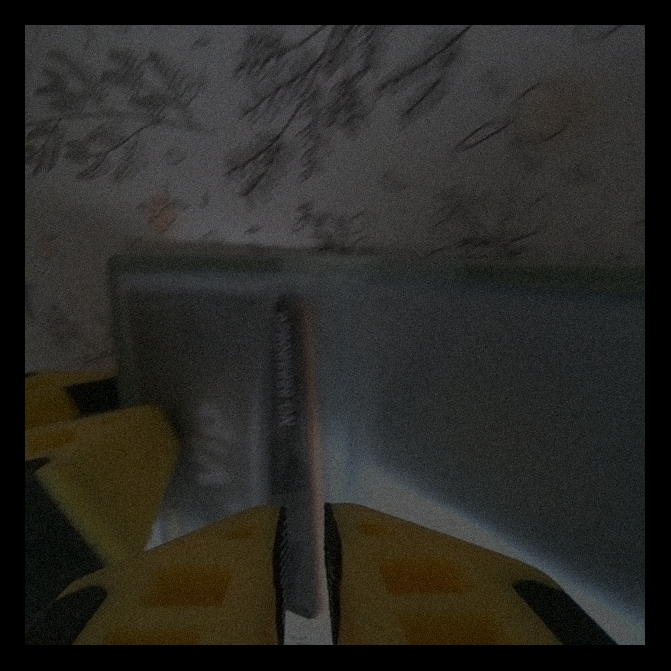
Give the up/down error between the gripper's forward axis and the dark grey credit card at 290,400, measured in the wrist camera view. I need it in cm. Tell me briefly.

You need 1.0 cm up.

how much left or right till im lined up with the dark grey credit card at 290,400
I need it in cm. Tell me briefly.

0.3 cm to the left, roughly.

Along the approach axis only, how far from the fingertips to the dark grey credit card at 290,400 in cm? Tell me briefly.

Approximately 2.8 cm.

